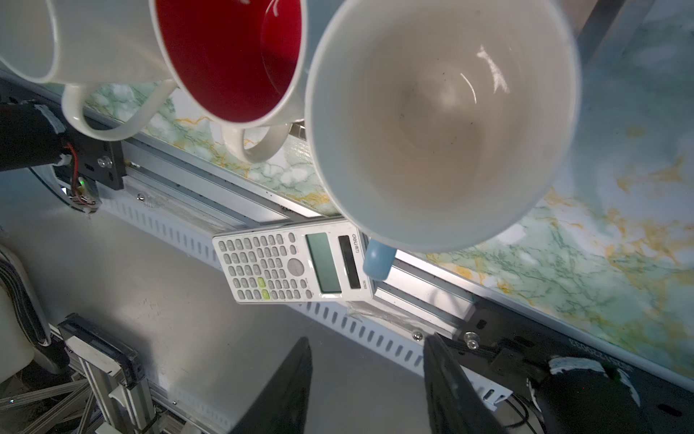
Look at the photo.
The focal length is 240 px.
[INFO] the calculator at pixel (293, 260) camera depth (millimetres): 230
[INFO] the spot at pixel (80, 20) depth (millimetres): 114
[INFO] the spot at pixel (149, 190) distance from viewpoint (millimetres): 274
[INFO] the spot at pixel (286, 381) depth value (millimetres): 69
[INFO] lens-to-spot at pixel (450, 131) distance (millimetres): 157
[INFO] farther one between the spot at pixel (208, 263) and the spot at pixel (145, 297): spot at pixel (145, 297)
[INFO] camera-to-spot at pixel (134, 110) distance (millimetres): 247
